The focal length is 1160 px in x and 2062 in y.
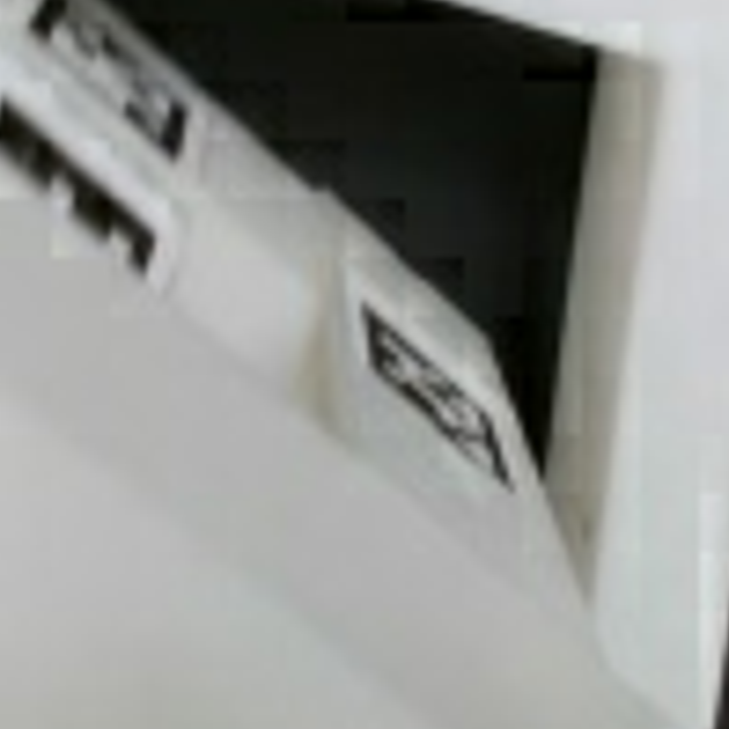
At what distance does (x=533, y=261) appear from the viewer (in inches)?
7.09

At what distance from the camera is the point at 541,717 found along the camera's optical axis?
0.09 metres

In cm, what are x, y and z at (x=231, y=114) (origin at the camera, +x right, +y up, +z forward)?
(-1.9, 2.1, 17.3)

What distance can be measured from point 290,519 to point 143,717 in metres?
0.01

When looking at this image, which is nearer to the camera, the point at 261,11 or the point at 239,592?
the point at 239,592

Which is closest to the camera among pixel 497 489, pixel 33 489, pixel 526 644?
pixel 33 489

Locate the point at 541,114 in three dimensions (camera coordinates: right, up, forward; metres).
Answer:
(0.027, 0.021, 0.177)

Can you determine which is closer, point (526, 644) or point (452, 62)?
point (526, 644)

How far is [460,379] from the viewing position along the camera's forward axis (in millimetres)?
140

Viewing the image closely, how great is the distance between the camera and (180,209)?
0.410 feet

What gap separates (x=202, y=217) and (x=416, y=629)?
4.5cm

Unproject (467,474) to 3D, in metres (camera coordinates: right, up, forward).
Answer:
(0.011, -0.007, 0.123)

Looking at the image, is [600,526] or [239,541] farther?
[600,526]

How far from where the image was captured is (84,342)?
91 millimetres

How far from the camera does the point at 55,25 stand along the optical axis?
13.2 cm

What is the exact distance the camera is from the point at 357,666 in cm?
8.3

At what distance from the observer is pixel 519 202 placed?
0.18m

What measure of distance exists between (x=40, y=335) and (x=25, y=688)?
15 mm

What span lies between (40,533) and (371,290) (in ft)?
0.20

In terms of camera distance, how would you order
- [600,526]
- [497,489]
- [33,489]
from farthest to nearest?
[600,526], [497,489], [33,489]

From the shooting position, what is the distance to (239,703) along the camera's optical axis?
8.3 centimetres

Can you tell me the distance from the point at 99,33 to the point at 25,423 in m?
0.06
